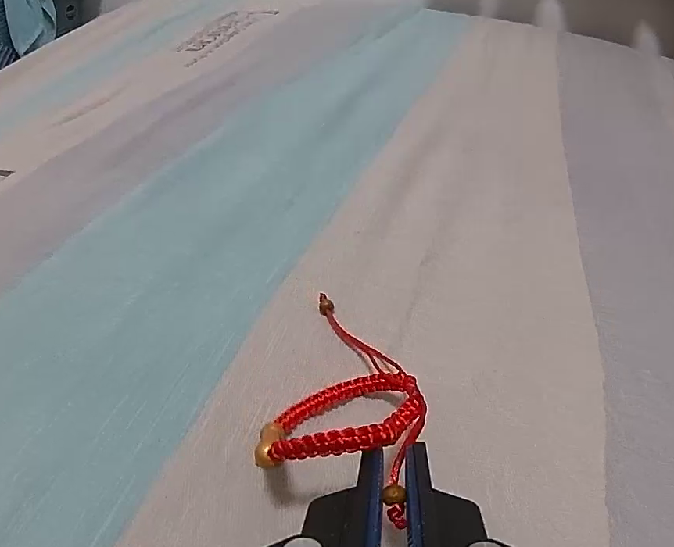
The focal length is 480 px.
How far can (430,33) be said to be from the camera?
2.242 feet

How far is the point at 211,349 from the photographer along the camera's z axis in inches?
7.39

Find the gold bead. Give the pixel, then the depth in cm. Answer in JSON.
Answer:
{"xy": [263, 452], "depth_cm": 14.3}

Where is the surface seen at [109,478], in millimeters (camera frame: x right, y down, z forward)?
(-79, 65, 139)

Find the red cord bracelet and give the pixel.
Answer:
[343,434]

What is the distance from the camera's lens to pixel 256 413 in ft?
0.531

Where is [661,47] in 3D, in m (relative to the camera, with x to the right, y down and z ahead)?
(0.616, -0.484, 0.726)

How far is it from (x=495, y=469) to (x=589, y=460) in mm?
36

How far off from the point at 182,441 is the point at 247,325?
61mm

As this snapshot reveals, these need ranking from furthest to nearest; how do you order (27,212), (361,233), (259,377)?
(27,212), (361,233), (259,377)

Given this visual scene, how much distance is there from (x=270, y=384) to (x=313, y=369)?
0.70 inches

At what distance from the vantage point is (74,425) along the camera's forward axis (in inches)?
6.14

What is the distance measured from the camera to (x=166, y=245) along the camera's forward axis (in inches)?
9.94

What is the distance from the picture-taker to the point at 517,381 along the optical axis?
17.3cm

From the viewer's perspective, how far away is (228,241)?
0.254 m

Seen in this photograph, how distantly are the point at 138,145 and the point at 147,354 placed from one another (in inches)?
10.39

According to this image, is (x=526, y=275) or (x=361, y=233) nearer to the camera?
(x=526, y=275)

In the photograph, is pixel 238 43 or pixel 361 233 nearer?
pixel 361 233

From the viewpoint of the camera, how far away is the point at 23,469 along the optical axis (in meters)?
0.138
